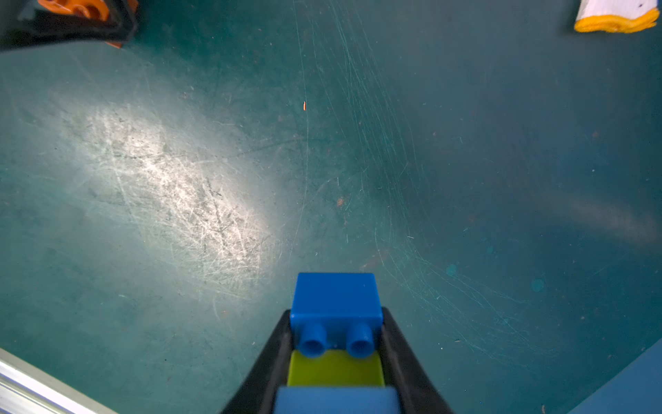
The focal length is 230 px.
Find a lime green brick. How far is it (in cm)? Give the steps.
Location: (332, 370)
Opposite edges: (289, 368), (381, 368)
Apparent size = 381 - 289 = 92 px
True size: about 3.2 cm
Depth = focal length * true size / apparent size = 230 * 3.2 / 92 = 8.0 cm
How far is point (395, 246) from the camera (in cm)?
22.8
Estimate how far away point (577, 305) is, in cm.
29.1
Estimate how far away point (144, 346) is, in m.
0.21
